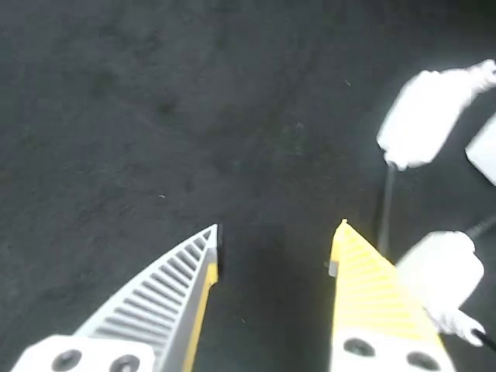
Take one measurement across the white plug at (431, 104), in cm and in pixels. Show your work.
Actual span ≈ 3.6 cm
Opposite edges: (406, 83), (454, 123)
Span in pixels = √((454 − 406)² + (123 − 83)²) = 62 px
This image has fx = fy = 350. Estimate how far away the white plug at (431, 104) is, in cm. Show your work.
Depth = focal length × actual span ÷ span in pixels = 350 × 3.6 ÷ 62 = 20.3 cm
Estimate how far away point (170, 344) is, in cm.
7.7
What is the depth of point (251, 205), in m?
0.184
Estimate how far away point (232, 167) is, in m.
0.187
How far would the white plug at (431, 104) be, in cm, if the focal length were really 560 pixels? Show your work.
Depth = focal length × actual span ÷ span in pixels = 560 × 3.6 ÷ 62 = 32.5 cm
